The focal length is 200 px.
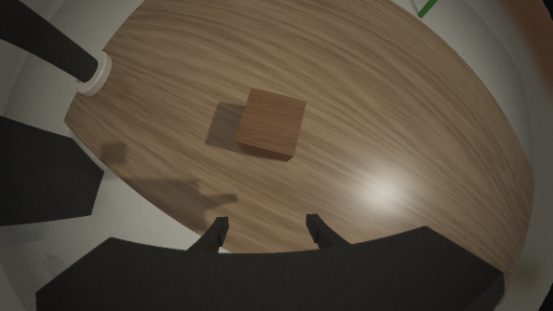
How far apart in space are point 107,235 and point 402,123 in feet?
4.926

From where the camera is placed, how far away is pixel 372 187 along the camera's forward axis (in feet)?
0.790

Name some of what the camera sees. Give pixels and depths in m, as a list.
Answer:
- cube [270, 125]: 0.183 m

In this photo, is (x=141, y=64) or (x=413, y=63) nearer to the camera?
(x=141, y=64)

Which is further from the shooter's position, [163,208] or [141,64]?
[141,64]

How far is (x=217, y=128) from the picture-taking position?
23.7 cm

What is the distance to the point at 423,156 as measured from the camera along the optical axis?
0.830 ft

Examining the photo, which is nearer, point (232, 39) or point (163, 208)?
point (163, 208)

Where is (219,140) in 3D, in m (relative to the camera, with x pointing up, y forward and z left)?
(0.019, 0.235, 0.071)

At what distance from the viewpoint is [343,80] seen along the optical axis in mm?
258

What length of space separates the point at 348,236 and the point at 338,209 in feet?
0.136

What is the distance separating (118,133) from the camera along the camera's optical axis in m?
0.225

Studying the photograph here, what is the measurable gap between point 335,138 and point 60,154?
1.329 meters

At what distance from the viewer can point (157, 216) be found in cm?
88.8

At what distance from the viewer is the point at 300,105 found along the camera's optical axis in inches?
7.38

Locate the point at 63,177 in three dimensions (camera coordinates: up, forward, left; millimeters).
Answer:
(-121, 557, 1077)

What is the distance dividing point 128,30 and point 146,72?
147 mm

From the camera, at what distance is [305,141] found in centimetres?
24.2
